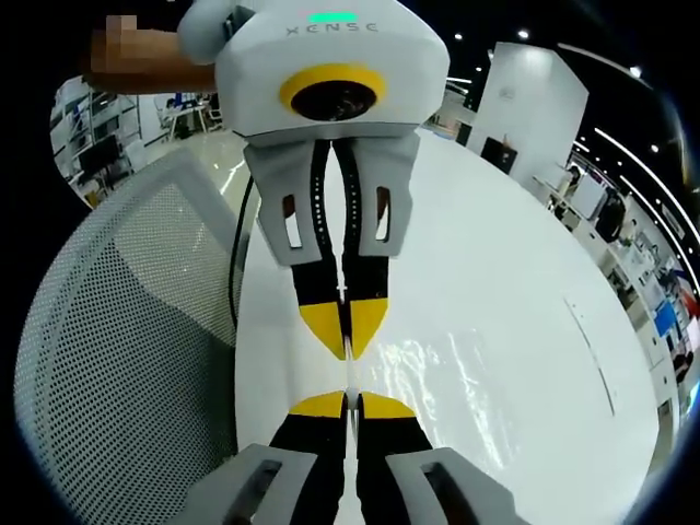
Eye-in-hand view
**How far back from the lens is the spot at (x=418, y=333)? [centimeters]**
24.1

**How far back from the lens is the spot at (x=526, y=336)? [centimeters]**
25.9

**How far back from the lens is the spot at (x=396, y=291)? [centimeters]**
27.8

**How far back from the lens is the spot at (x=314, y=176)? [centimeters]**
10.1

